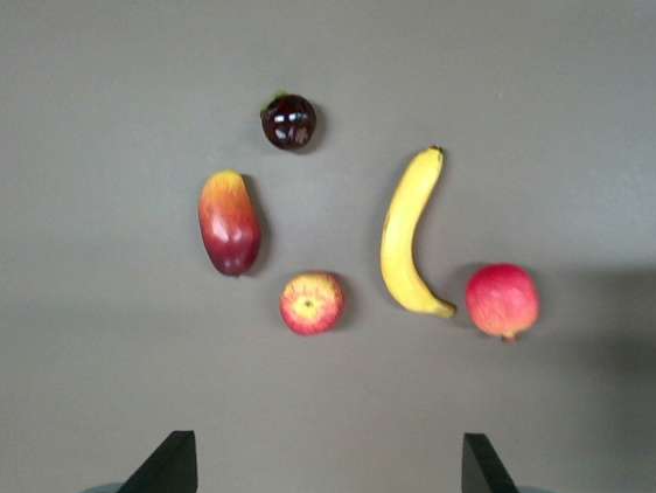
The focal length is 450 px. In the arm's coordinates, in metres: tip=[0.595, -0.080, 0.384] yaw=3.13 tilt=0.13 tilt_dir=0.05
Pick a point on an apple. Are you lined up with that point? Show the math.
Apple: pixel (311, 304)
Where the gripper would land: (392, 305)
Offset right in the image ≈ -0.084 m
Offset up in the image ≈ 0.010 m
Image right, in the arm's axes = (cos(yaw), sin(yaw)) = (cos(3.13), sin(3.13)) = (-1.000, 0.012)
Image up, in the arm's axes = (-sin(yaw), cos(yaw)) = (-0.012, -1.000)
Move = offset right × image right + offset up × image up = -0.084 × (-1.000, 0.012) + 0.010 × (-0.012, -1.000) = (0.084, -0.011) m
Goal = tip + move = (0.595, -0.080) + (0.084, -0.011) = (0.679, -0.091) m
Distance to move = √(0.084² + (-0.011)²) = 0.085 m
Lined up (within 0.02 m)? 0.085 ≥ 0.02, so no
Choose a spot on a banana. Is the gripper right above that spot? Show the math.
Banana: pixel (402, 277)
Where the gripper would land: (392, 305)
Offset right in the image ≈ 0.015 m
Offset up in the image ≈ 0.037 m
Image right, in the arm's axes = (cos(yaw), sin(yaw)) = (cos(3.13), sin(3.13)) = (-1.000, 0.012)
Image up, in the arm's axes = (-sin(yaw), cos(yaw)) = (-0.012, -1.000)
Move = offset right × image right + offset up × image up = 0.015 × (-1.000, 0.012) + 0.037 × (-0.012, -1.000) = (-0.015, -0.037) m
Goal = tip + move = (0.595, -0.080) + (-0.015, -0.037) = (0.580, -0.117) m
Distance to move = √((-0.015)² + (-0.037)²) = 0.040 m
Lined up (within 0.02 m)? 0.040 ≥ 0.02, so no
